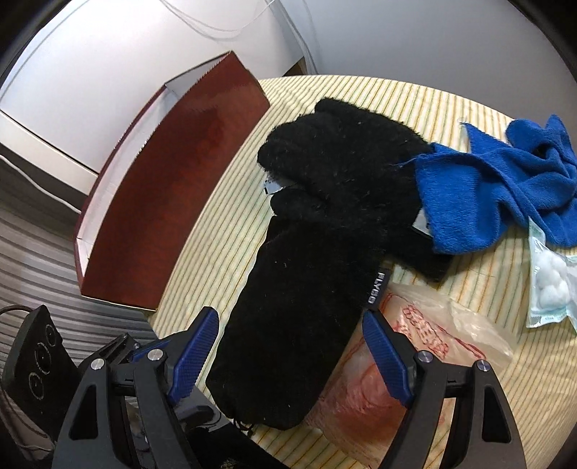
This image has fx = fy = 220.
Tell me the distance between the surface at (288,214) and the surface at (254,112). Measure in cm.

16.2 centimetres

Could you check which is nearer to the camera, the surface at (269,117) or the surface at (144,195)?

the surface at (144,195)

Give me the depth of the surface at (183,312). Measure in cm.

20.6 centimetres

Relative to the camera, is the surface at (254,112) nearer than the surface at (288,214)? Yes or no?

no

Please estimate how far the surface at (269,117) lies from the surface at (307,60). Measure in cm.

49.6 centimetres

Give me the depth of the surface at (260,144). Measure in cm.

23.3 centimetres

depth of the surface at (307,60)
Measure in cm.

49.9 centimetres

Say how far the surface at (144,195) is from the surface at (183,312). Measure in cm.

12.3 centimetres

